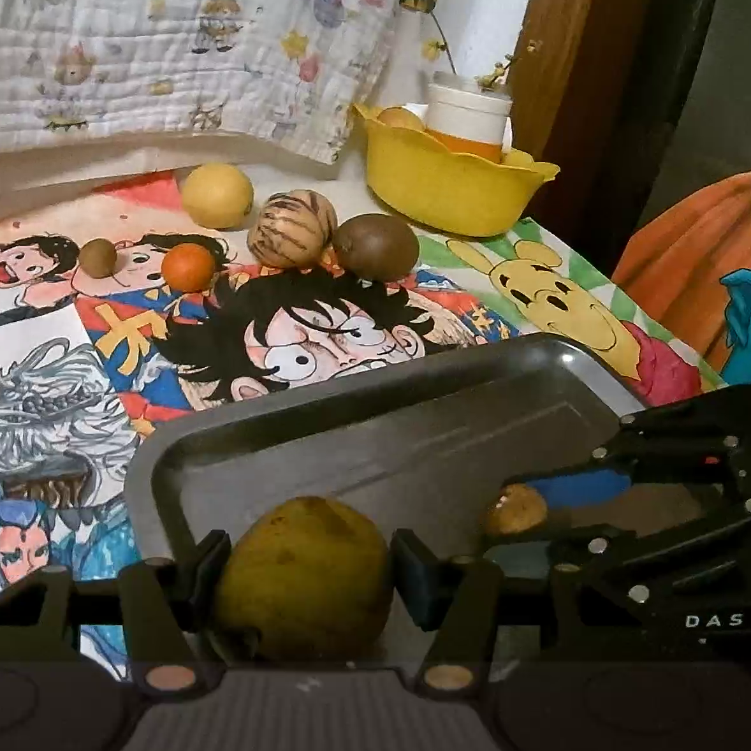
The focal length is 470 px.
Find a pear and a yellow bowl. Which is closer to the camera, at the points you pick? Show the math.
Pear: at (305, 576), depth: about 11.4 cm
Yellow bowl: at (452, 181), depth: about 36.9 cm
Comparison: 11.4 < 36.9
Answer: pear
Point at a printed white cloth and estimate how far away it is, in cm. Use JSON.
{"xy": [115, 66], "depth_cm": 25.4}
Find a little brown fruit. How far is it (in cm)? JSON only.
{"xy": [96, 258], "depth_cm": 27.6}
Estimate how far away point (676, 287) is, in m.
0.531
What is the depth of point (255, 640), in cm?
10.4
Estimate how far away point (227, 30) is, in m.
0.281
